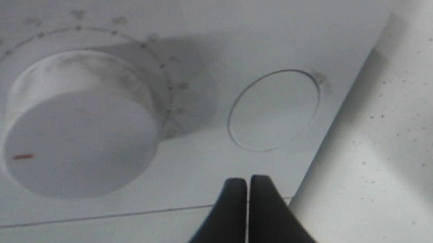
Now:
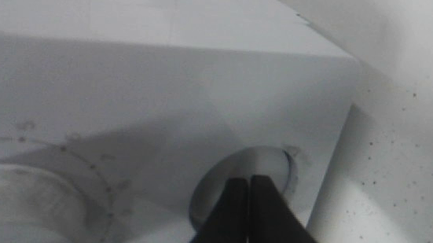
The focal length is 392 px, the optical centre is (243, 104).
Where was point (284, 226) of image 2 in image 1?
on the gripper
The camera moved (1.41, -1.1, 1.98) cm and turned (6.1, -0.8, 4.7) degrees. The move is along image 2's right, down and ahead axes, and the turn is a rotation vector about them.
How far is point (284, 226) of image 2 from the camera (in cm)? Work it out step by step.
Match in image 1: it moves with the camera, so can't triangulate
Depth by eye ≈ 8.8 cm
